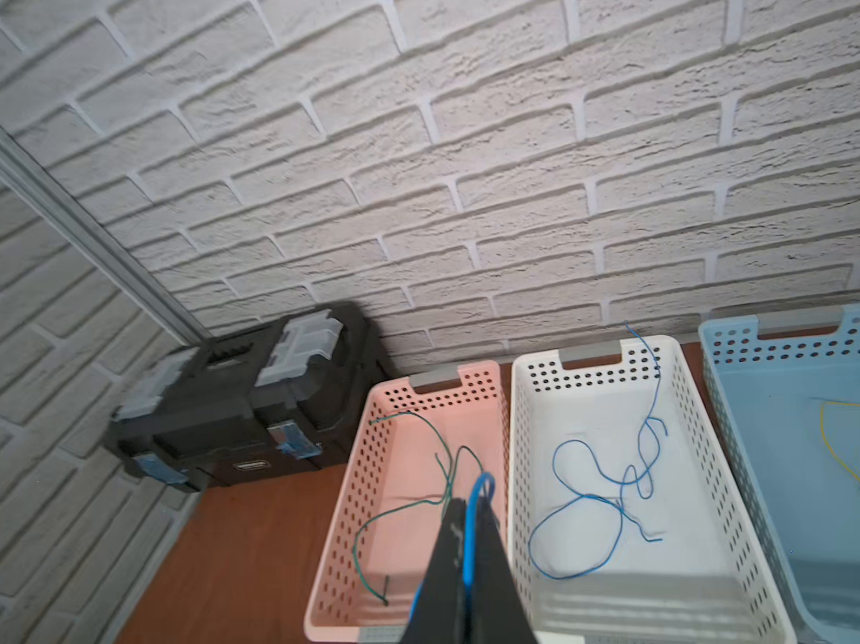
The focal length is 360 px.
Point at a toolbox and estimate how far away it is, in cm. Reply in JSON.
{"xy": [246, 406], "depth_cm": 49.2}
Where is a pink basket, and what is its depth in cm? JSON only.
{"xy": [394, 476], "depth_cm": 53.3}
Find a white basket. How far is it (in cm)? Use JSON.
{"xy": [686, 588], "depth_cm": 34.9}
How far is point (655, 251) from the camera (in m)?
0.49
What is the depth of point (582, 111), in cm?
40.2
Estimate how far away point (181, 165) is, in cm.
51.9
